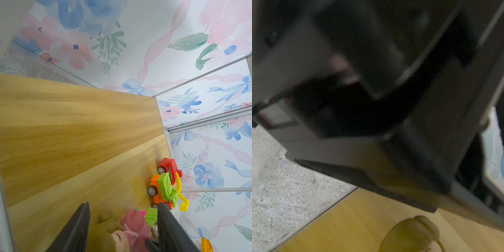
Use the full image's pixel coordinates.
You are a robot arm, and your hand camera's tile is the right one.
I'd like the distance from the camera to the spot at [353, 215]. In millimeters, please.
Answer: 139 millimeters, roughly.
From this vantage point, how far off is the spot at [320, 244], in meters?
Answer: 0.122 meters from the camera.
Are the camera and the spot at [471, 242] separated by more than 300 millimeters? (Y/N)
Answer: N.
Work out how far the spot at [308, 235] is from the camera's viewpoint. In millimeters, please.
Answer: About 122 millimeters.
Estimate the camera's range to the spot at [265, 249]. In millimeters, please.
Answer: Looks like 259 millimeters.
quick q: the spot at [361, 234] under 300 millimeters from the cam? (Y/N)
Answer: Y.
